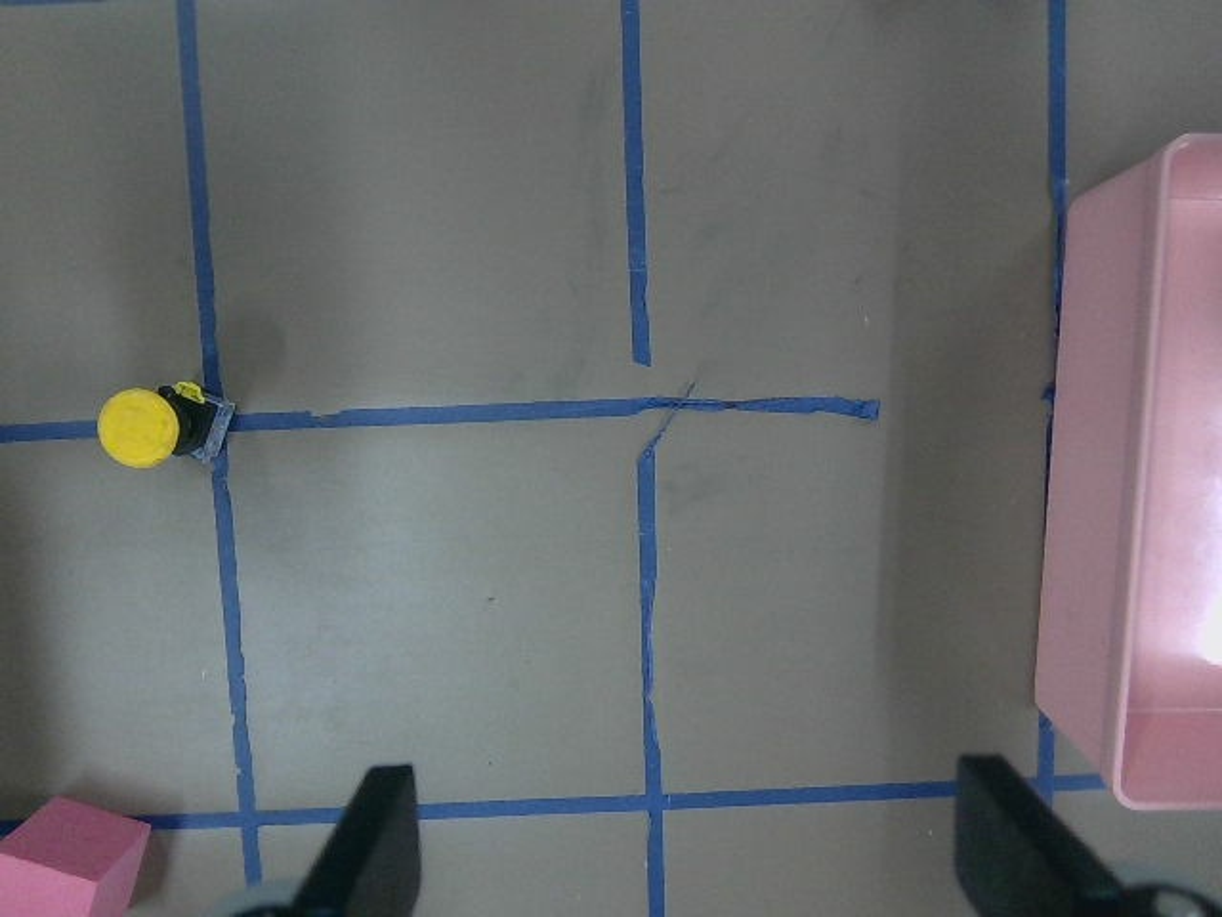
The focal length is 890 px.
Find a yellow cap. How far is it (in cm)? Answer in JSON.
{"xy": [138, 421], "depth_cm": 42.6}
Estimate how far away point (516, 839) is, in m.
0.53
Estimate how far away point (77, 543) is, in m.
0.51
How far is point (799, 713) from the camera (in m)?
0.53
